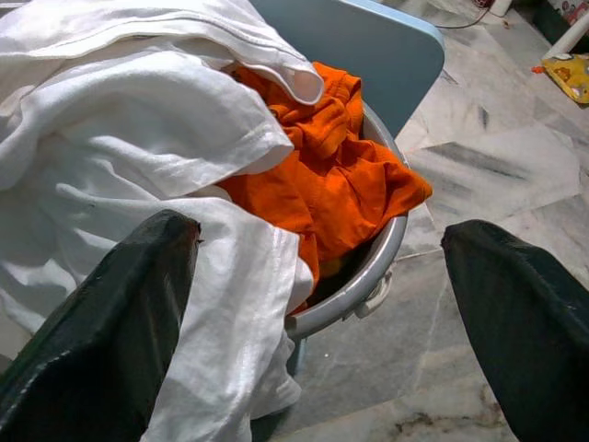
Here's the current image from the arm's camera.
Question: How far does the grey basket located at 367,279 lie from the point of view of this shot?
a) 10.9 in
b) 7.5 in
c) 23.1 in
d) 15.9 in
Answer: a

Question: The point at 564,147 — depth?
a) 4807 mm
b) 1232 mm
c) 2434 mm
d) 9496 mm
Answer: b

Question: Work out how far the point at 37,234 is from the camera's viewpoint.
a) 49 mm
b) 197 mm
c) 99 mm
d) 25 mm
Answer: b

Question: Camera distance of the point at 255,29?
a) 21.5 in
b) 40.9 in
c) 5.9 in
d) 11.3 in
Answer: d

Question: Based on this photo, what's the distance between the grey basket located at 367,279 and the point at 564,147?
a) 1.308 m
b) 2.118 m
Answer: a

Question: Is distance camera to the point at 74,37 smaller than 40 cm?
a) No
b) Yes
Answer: b

